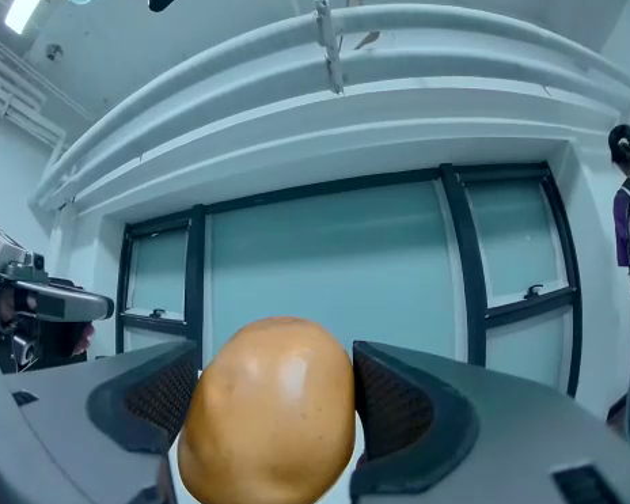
Operator: I'd like the distance from the camera to the surface at <182, 328>. In centimeters, please.
Robot: 126.9
Operator: For this image, is the camera closer to the surface at <382, 295> or not, when compared with the surface at <303, 116>? (yes/no)
Robot: no
Operator: How far is it from the surface at <94, 242> over to the surface at <382, 147>, in centimeters?
Robot: 240.2
Operator: Which would the camera see as farther away: the surface at <382, 147> or the surface at <94, 242>?
Robot: surface at <94, 242>
Operator: Depth of the surface at <246, 152> from the viewer, in centimeters?
Robot: 113.0
Operator: In this picture, how far from the camera is the surface at <126, 146>, in centimeters?
Robot: 86.5
Operator: I want to know how far the surface at <182, 328> is from the surface at <246, 152>. In centimeters, please.
Robot: 132.0
